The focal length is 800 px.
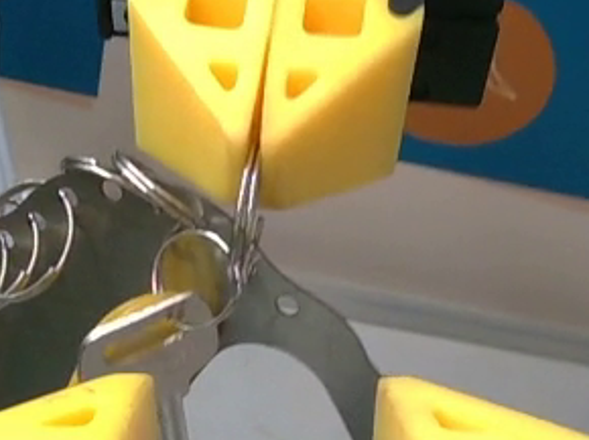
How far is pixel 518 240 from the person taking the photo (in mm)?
882

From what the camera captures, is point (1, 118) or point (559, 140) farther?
point (559, 140)

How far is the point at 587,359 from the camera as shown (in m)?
0.904

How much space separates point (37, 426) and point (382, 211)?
0.792 m

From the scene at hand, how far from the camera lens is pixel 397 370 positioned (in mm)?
767

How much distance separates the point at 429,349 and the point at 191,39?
27.92 inches

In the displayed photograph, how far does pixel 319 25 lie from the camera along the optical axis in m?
0.133

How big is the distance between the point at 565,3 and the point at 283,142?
67.5cm

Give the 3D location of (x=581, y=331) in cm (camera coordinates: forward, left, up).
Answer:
(94.4, -32.7, -12.5)

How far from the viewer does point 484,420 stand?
0.270 feet

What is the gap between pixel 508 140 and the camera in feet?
2.643

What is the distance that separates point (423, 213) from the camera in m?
0.861

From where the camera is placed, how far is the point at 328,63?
0.404 ft

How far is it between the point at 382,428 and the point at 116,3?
5.40 inches

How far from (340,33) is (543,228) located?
2.567ft

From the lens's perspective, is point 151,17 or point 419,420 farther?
point 151,17

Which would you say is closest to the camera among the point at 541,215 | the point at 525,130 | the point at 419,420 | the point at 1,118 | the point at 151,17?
the point at 419,420

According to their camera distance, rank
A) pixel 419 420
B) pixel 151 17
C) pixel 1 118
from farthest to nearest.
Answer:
pixel 1 118 → pixel 151 17 → pixel 419 420

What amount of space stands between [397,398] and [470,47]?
121 mm

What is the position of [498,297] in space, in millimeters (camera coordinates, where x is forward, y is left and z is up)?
(933, -231, -85)

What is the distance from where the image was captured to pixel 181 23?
126 millimetres

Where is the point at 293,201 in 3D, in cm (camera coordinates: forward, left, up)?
(12.7, 0.0, 0.3)

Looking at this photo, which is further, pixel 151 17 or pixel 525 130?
pixel 525 130
